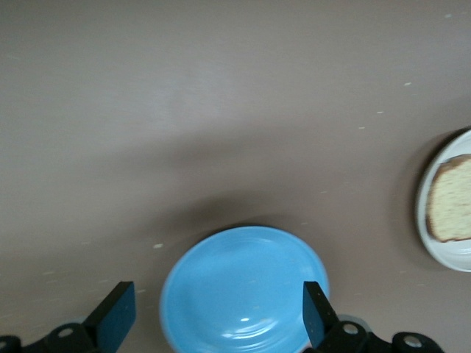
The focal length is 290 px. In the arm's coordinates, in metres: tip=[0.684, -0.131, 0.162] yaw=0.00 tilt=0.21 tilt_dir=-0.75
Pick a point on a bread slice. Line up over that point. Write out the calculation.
Bread slice: pixel (449, 202)
Going straight down, the gripper lands at: (206, 200)
Offset right in the picture ≈ 0.313 m
Offset up in the picture ≈ -0.021 m
Picture right, in the arm's axes = (cos(yaw), sin(yaw)) = (cos(0.00), sin(0.00)) = (1.000, 0.000)
Picture up, in the arm's axes = (-sin(yaw), cos(yaw)) = (0.000, 1.000)
Move = offset right × picture right + offset up × picture up = 0.313 × (1.000, 0.000) + (-0.021) × (0.000, 1.000) = (0.313, -0.021) m
Target = tip + move = (0.684, -0.131) + (0.313, -0.021) = (0.997, -0.152) m
Distance to move = √(0.313² + (-0.021)²) = 0.314 m
Lined up already (within 0.02 m)? 0.314 ≥ 0.02, so no
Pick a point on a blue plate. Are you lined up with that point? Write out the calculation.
Blue plate: pixel (231, 299)
Going straight down, the gripper lands at: (206, 200)
Offset right in the picture ≈ 0.025 m
Offset up in the picture ≈ -0.129 m
Picture right, in the arm's axes = (cos(yaw), sin(yaw)) = (cos(0.00), sin(0.00)) = (1.000, 0.000)
Picture up, in the arm's axes = (-sin(yaw), cos(yaw)) = (0.000, 1.000)
Move = offset right × picture right + offset up × picture up = 0.025 × (1.000, 0.000) + (-0.129) × (0.000, 1.000) = (0.025, -0.129) m
Target = tip + move = (0.684, -0.131) + (0.025, -0.129) = (0.709, -0.260) m
Distance to move = √(0.025² + (-0.129)²) = 0.131 m
Lined up (within 0.02 m)? 0.131 ≥ 0.02, so no
